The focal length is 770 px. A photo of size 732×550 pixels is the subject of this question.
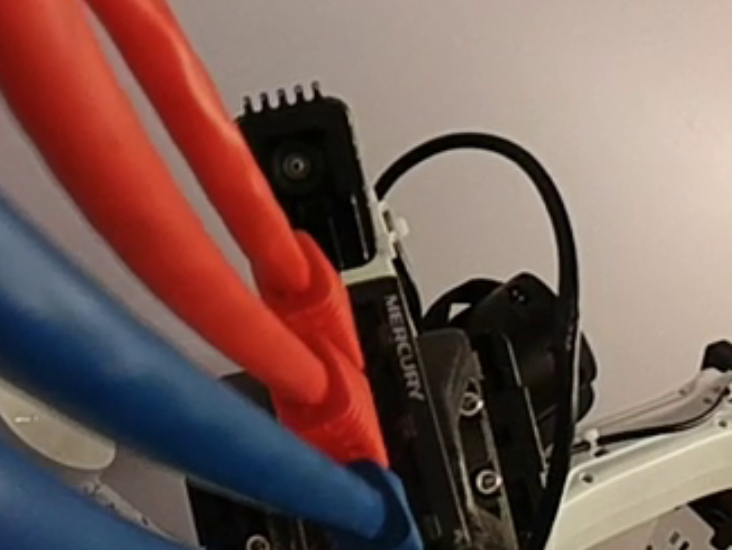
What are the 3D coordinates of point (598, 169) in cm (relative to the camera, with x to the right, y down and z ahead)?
(21.7, -9.6, 68.7)

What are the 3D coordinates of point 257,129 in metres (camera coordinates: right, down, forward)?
(-0.030, -0.040, 0.205)

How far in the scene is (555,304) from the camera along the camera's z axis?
30.3cm

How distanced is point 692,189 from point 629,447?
1.337ft

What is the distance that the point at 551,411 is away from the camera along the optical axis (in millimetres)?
298

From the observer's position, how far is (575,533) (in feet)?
1.162

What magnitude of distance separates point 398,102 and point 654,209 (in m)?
0.264

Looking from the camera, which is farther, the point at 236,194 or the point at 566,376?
the point at 566,376

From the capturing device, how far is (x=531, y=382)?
0.292 meters

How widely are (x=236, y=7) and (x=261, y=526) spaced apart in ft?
1.866

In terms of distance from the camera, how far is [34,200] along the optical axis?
2.270 ft

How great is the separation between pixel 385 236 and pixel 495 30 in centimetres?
50.9

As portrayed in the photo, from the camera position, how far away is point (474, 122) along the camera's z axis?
68.4 centimetres

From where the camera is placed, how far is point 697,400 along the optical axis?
40.1 cm

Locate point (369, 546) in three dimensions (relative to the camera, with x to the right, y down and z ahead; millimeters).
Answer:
(0, 30, 80)

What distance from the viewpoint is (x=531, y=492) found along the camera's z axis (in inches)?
8.38

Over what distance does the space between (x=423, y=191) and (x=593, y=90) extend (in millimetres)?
188

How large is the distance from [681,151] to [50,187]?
0.607 meters

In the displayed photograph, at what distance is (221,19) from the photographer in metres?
0.674
